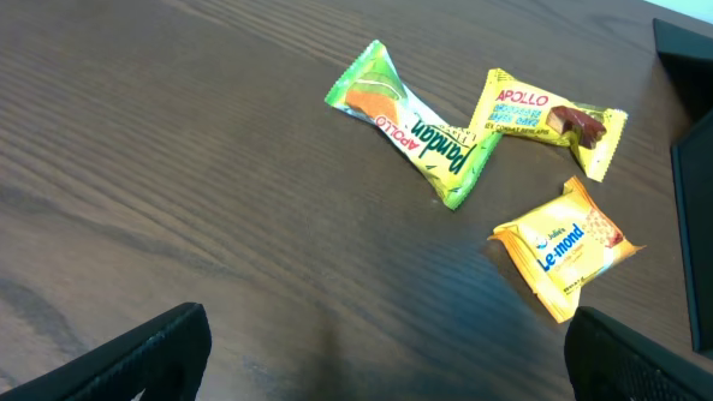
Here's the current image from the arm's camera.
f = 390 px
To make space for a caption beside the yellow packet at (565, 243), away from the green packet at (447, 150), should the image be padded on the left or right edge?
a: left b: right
b
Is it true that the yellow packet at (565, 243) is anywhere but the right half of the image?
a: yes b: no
b
